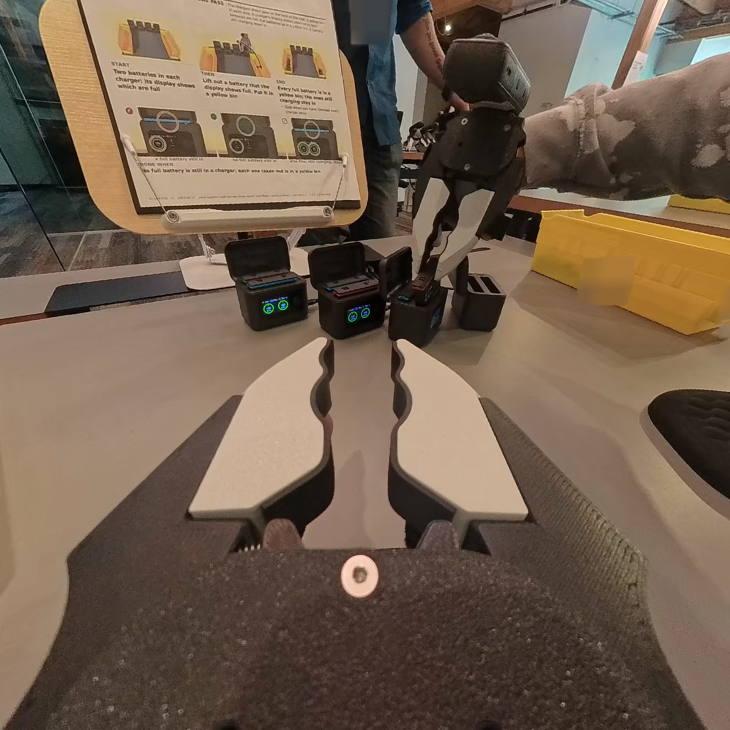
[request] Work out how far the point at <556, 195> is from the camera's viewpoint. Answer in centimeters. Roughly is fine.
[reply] about 81 cm
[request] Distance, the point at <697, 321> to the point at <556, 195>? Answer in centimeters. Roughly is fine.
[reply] about 58 cm
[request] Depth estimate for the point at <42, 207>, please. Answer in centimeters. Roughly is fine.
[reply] about 361 cm
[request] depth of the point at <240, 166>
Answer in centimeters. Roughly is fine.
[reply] about 39 cm
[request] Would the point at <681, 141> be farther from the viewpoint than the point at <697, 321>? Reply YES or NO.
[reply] NO
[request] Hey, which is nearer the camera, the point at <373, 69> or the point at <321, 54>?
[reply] the point at <321, 54>
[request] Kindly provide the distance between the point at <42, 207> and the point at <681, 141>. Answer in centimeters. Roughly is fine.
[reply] about 553 cm
